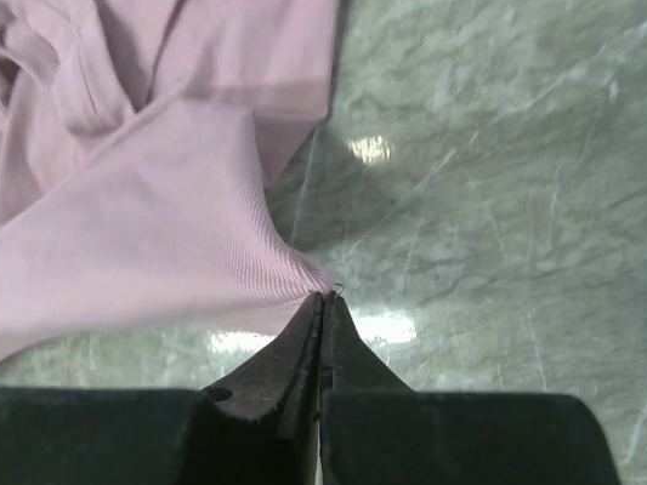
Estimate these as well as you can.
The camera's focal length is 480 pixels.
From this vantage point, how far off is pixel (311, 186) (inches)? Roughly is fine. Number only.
12
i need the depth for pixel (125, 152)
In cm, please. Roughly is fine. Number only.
28
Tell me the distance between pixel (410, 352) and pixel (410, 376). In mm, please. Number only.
16
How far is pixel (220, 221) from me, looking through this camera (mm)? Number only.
224
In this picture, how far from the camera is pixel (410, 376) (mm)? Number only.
291
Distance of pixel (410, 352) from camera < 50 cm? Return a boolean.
true
